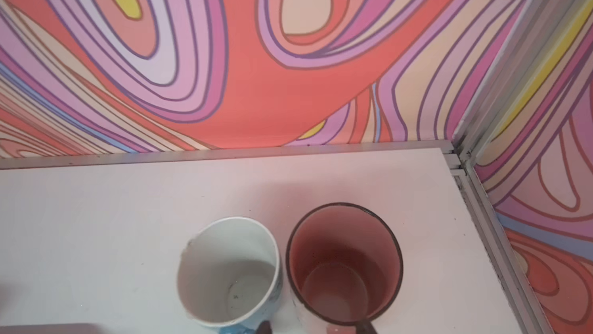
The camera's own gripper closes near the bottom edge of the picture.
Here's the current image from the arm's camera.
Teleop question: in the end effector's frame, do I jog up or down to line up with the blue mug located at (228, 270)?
down
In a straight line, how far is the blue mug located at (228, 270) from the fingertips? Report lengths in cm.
20.5
